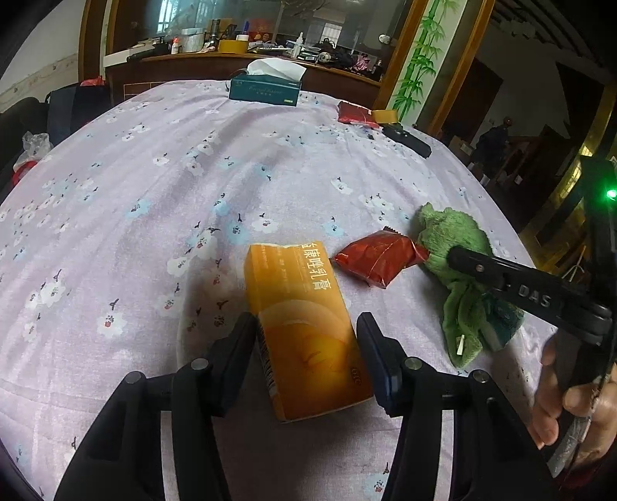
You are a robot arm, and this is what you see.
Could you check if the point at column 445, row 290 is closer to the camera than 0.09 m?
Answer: no
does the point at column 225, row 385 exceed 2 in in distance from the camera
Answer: yes
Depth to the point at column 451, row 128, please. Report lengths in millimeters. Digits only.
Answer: 3424
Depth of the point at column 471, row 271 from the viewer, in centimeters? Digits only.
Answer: 13.7
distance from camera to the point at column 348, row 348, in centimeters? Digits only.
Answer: 10.9
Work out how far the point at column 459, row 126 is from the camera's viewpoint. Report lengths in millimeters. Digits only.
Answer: 3362
